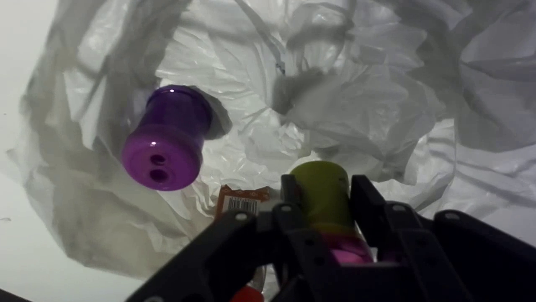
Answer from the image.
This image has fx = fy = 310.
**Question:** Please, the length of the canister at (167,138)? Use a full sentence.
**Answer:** From one end to the other, the canister at (167,138) is roughly 2.7 inches.

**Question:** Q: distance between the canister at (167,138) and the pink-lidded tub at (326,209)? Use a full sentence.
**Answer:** The canister at (167,138) and the pink-lidded tub at (326,209) sit about 3.7 inches from each other.

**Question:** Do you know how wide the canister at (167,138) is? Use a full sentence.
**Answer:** In reality, the canister at (167,138) is 1.5 inches wide.

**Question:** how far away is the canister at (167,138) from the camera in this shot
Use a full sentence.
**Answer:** In camera coordinates, the canister at (167,138) has a depth of 6.8 inches.

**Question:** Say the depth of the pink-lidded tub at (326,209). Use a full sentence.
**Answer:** The pink-lidded tub at (326,209) appears at a camera distance of 5.9 inches.

